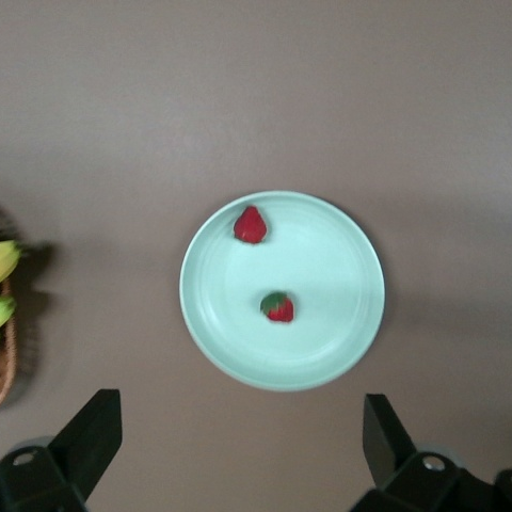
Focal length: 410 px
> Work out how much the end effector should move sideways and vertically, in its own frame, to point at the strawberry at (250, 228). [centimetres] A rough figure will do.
Move 1 centimetre left and 7 centimetres up.
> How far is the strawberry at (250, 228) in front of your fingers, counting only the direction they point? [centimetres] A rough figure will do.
Still 23 centimetres.
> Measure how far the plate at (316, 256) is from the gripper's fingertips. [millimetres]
About 260 millimetres from the plate at (316, 256).
